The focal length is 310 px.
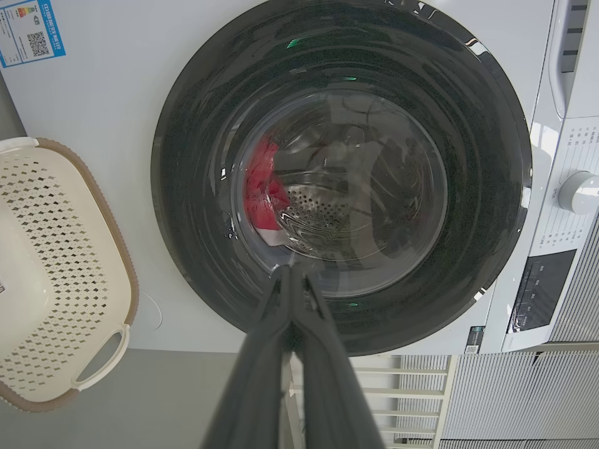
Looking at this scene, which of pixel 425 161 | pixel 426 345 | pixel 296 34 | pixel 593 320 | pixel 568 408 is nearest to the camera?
pixel 296 34

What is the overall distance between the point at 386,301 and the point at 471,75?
0.964ft

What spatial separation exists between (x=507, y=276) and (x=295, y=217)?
0.311 m

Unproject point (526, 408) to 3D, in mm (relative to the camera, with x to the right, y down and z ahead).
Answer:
(1152, 939, 1524)

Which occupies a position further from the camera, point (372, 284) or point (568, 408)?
point (568, 408)

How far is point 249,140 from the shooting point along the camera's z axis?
0.377m

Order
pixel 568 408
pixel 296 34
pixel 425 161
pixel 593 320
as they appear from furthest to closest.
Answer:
pixel 568 408
pixel 593 320
pixel 425 161
pixel 296 34

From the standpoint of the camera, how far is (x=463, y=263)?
383mm

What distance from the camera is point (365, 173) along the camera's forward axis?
418 mm

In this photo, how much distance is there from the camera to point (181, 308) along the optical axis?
508 mm

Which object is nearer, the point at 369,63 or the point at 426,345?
the point at 369,63

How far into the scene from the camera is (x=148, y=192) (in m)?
0.413

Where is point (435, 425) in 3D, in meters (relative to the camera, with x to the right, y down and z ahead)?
(0.640, 0.947, 1.434)

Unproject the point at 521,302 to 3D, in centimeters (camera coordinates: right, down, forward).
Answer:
(33.1, 11.7, 45.1)

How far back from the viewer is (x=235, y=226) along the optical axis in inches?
16.79

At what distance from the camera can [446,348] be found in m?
0.498

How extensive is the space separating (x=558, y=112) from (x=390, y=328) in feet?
1.109

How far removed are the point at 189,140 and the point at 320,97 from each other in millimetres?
157

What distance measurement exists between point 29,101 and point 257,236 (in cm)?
34.3

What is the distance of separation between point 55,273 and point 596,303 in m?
1.764

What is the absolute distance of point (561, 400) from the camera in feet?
4.838

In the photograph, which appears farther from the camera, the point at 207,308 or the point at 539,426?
the point at 539,426

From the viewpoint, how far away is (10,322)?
389 millimetres
